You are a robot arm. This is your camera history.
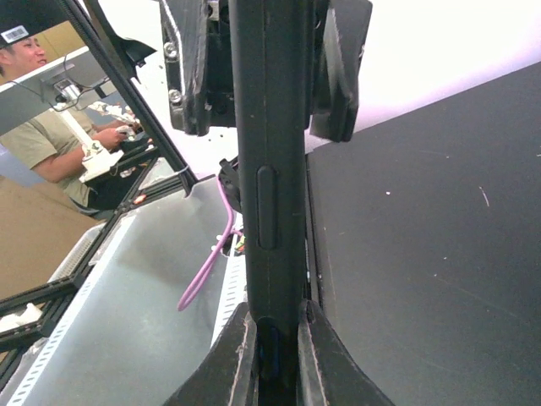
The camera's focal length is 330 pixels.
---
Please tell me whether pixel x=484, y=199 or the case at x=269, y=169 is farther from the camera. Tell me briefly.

Pixel x=484, y=199 lies farther out.

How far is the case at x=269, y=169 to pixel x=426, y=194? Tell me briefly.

Roughly 0.476 m.

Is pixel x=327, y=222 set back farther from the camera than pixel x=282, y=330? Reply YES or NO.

YES

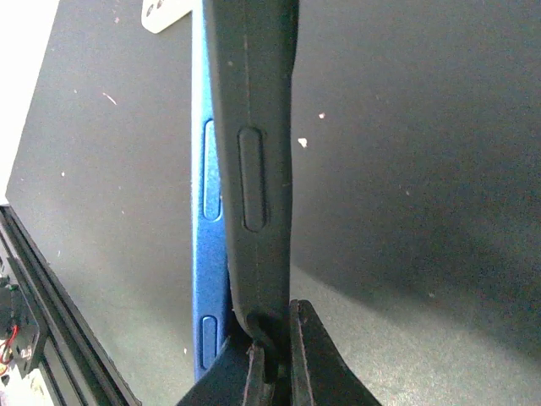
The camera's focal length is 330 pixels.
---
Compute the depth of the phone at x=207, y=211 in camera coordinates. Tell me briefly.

Approximately 0.062 m.

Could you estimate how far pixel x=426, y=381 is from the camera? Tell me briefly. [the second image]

Its depth is about 0.133 m.

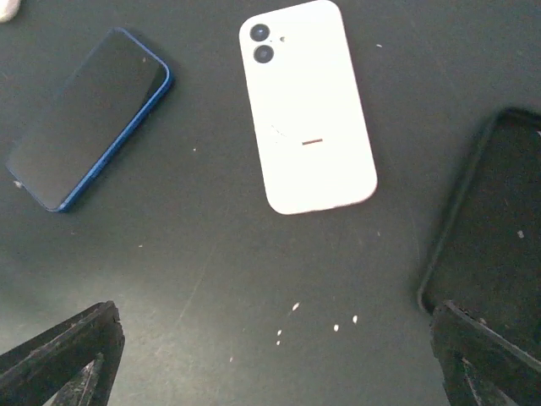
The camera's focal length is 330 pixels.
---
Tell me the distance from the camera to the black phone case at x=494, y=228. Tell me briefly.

Depth: 0.211 m.

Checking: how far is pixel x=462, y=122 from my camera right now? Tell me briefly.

It's about 0.225 m away.

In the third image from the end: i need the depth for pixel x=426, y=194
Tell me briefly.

Roughly 0.479 m.

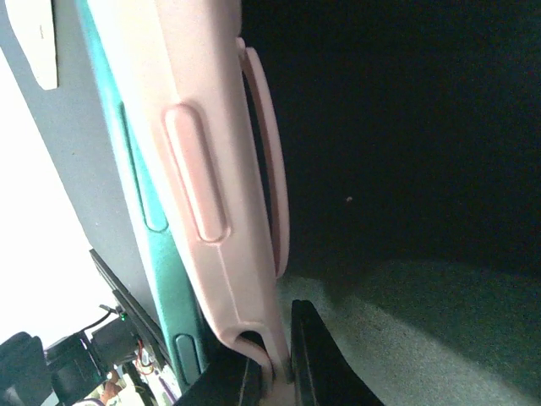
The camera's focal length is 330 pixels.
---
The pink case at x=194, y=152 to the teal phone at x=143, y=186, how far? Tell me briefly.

0.017 m

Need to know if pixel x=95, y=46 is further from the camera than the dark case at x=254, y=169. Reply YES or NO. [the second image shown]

YES

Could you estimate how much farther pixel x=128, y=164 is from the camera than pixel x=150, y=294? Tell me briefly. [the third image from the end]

That's about 0.055 m.

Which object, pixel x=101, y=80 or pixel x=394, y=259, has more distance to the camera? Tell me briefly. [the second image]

Pixel x=101, y=80 is more distant.

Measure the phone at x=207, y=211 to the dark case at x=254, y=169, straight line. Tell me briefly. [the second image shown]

My estimate is 0.016 m.

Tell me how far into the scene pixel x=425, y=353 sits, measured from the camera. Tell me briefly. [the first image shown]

Approximately 0.313 m.

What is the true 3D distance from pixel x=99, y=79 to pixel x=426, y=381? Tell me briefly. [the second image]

Around 0.435 m.

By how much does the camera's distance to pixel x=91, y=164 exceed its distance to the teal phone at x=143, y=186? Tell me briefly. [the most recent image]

My estimate is 0.276 m.

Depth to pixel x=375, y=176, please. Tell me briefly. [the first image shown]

The camera is 0.569 m from pixel x=375, y=176.

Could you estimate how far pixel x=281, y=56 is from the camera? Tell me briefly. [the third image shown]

It's 0.237 m away.

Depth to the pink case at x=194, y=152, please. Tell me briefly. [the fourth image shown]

Depth: 0.046 m.

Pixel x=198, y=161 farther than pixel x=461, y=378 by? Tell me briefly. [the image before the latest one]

Pixel x=198, y=161 is 0.168 m farther back.

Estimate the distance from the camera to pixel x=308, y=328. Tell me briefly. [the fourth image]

Close to 0.077 m.

